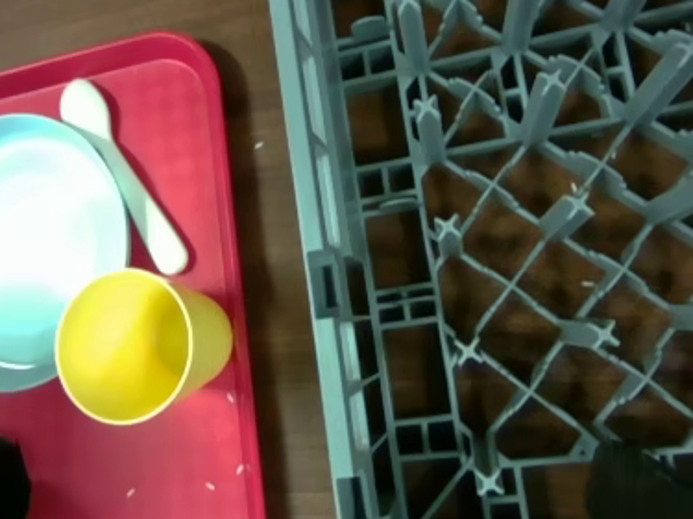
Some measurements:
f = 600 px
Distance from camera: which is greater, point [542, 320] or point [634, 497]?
point [542, 320]

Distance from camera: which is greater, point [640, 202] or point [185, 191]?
point [185, 191]

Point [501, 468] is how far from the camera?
31.9 centimetres

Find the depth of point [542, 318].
32.9 centimetres

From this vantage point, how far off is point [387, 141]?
35.6 centimetres

